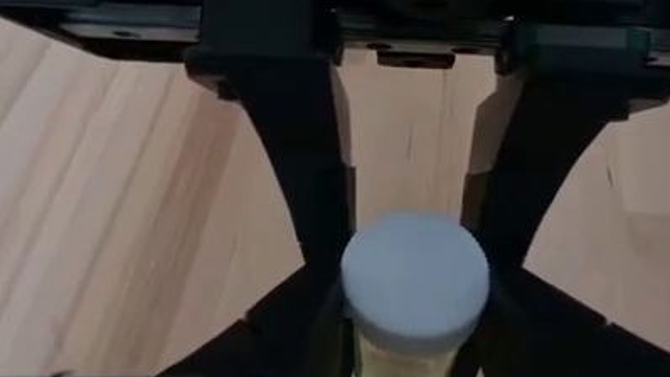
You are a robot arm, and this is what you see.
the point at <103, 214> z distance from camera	28.9 cm
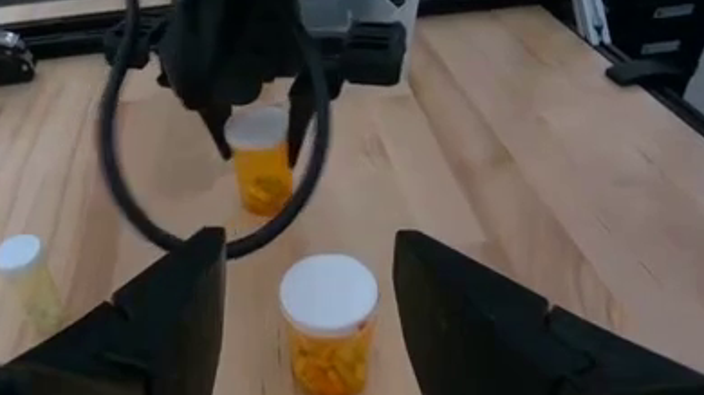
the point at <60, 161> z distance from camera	46.1 cm
